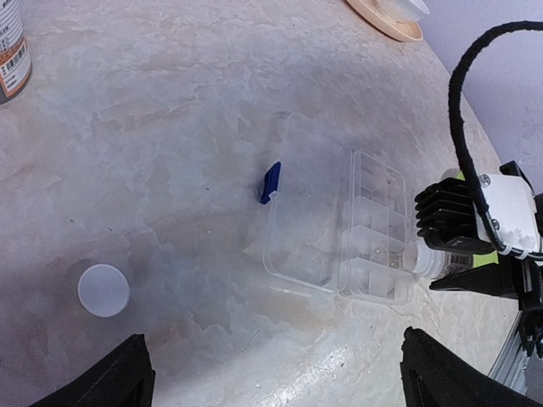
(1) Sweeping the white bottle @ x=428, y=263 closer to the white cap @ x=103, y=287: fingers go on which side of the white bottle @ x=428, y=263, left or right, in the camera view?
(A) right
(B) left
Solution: A
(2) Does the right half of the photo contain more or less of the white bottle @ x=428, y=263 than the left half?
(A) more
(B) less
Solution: A
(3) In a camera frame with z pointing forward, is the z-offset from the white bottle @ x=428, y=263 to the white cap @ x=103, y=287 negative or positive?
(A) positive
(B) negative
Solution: B
